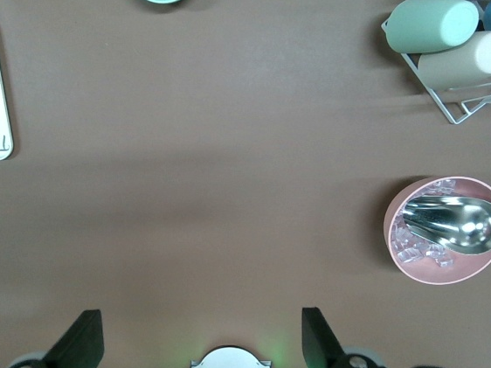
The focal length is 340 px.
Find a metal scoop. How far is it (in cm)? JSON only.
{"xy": [463, 224], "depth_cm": 57.8}
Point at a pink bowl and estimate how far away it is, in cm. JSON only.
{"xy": [425, 271], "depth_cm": 61.3}
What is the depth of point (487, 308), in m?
0.703
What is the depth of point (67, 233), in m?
0.697
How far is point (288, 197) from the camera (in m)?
0.658
